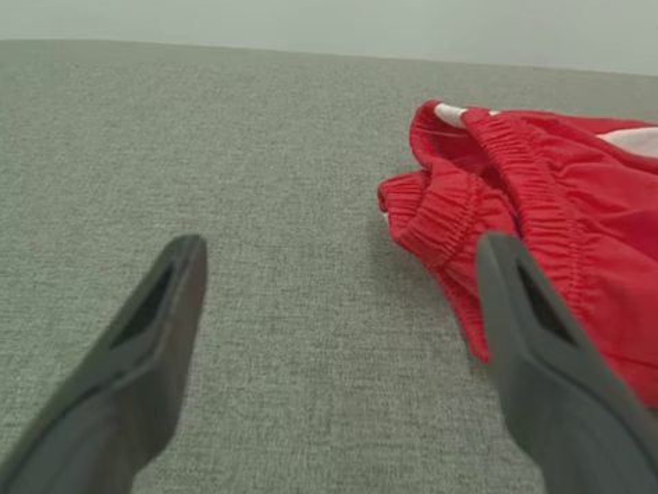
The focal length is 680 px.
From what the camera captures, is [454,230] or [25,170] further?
[25,170]

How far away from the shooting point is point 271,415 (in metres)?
0.199

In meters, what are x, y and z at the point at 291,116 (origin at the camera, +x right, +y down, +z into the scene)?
(-0.019, -0.066, 0.338)

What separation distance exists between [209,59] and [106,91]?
0.076 m

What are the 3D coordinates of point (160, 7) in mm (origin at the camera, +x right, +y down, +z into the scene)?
(-146, -207, 571)

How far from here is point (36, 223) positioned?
10.32 inches

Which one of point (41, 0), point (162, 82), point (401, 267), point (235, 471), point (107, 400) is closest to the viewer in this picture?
point (107, 400)

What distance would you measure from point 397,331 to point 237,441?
2.45 inches

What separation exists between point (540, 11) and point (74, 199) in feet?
1.466

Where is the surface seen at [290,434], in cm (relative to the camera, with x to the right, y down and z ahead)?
(-1.1, 5.2, 19.5)

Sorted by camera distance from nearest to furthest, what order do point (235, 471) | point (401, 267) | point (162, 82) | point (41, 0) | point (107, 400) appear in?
point (107, 400), point (235, 471), point (401, 267), point (162, 82), point (41, 0)

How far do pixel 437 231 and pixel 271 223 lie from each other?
8.2 cm

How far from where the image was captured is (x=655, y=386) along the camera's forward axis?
0.190m

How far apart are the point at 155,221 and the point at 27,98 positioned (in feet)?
0.487

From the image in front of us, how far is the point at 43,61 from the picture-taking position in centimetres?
40.2

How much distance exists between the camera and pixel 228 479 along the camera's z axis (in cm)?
18.5

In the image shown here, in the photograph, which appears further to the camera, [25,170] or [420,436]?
[25,170]

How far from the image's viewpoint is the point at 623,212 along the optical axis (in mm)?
207

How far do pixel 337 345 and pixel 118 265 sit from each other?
8.5 centimetres

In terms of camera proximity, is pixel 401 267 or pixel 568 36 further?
pixel 568 36

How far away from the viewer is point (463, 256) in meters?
0.207

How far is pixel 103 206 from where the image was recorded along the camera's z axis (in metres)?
0.271

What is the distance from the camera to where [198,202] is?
0.275 meters
